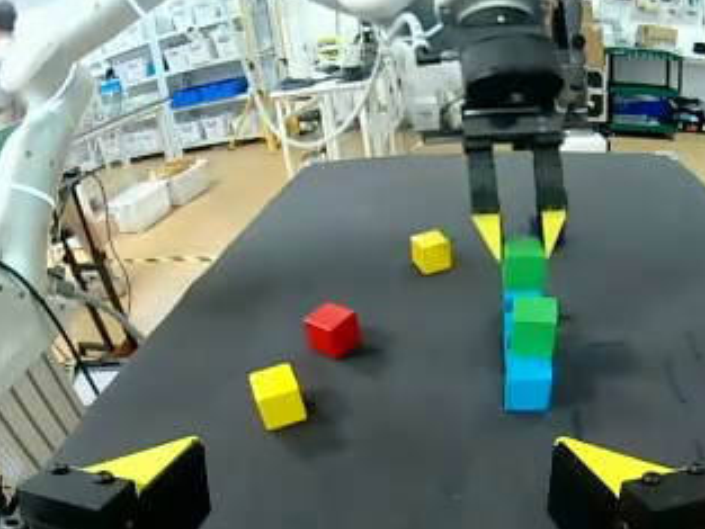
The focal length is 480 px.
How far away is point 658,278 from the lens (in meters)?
0.399

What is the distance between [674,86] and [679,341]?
4.406m

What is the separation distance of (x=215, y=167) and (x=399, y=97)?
1726 mm

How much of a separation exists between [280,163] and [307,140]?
1.599 ft

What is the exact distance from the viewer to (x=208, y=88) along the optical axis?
4301 millimetres

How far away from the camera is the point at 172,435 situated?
12.62 inches

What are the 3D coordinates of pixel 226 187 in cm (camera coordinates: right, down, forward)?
(-93.2, -56.3, 339.7)

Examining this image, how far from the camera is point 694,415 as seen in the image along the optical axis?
25.1 cm

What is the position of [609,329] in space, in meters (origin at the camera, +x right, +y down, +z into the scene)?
(0.211, 0.054, 0.351)

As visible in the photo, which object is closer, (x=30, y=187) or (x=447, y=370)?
(x=447, y=370)

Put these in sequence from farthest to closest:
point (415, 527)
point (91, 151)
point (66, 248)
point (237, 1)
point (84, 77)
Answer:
1. point (91, 151)
2. point (237, 1)
3. point (66, 248)
4. point (84, 77)
5. point (415, 527)

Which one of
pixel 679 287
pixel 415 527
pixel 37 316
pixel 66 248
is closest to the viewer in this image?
pixel 415 527

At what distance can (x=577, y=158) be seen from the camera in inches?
28.59

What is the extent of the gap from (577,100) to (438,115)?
71.12 inches

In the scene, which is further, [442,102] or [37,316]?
[442,102]

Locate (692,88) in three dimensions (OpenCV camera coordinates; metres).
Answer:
(3.240, -1.753, 3.513)

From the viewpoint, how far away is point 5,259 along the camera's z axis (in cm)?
55.0

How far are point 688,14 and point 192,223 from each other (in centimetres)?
466.4

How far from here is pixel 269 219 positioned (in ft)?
2.186

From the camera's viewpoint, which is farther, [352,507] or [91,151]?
[91,151]

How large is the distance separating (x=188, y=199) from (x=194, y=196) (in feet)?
0.191

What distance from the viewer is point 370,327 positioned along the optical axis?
16.10 inches

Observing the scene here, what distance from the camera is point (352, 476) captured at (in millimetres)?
272
